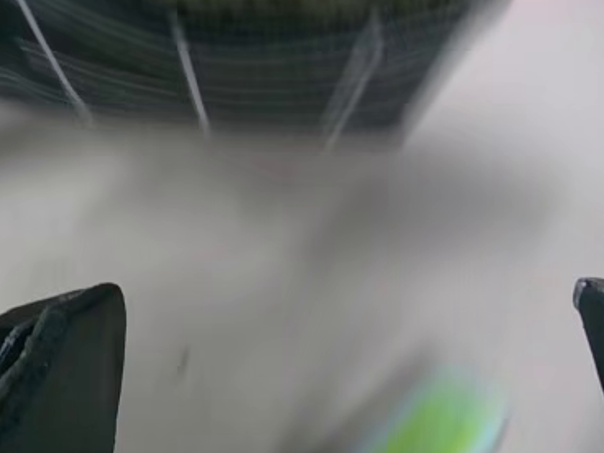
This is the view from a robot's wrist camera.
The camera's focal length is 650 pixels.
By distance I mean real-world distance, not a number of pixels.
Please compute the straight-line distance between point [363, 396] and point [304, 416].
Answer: approximately 1.7 cm
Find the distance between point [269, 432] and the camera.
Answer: approximately 17.0 cm
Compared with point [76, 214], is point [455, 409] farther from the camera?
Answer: no
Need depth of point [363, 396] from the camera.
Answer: approximately 17.9 cm
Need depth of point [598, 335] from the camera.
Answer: approximately 9.8 cm
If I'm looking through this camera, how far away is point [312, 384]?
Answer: approximately 18.1 cm
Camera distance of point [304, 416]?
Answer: approximately 17.4 cm
